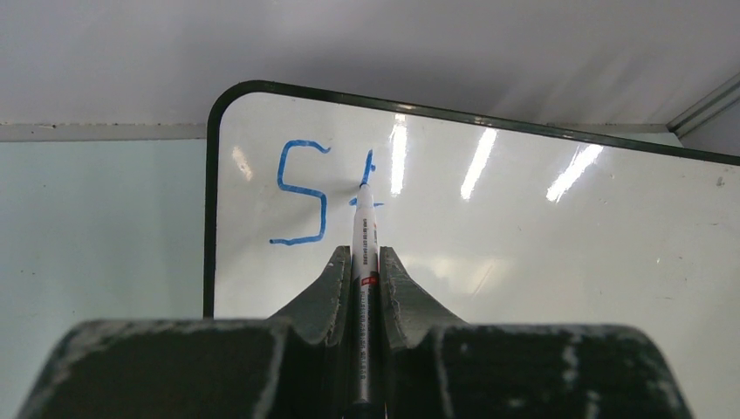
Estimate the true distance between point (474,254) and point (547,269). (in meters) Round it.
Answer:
About 0.05m.
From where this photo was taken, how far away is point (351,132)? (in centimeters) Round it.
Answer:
About 19cm.
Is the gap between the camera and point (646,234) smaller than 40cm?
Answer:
Yes.
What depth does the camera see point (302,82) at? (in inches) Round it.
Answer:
About 17in.
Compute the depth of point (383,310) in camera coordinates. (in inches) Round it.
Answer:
About 4in.
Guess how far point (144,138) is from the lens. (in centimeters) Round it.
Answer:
About 41cm.
